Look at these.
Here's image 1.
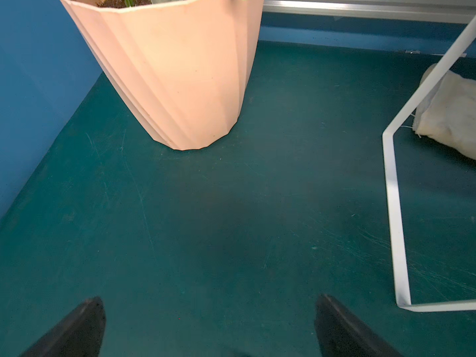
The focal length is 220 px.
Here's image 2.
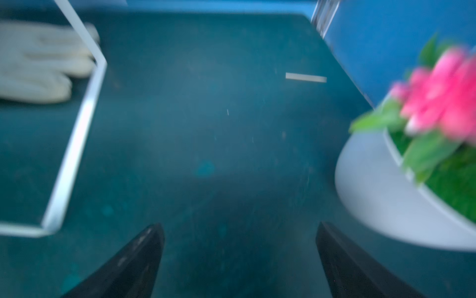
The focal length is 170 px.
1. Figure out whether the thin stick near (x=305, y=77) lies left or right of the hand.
The thin stick near (x=305, y=77) is positioned to the gripper's right.
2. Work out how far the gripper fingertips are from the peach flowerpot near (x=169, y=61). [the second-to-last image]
Distance from the claw tips to the peach flowerpot near (x=169, y=61) is estimated at 15.5 cm.
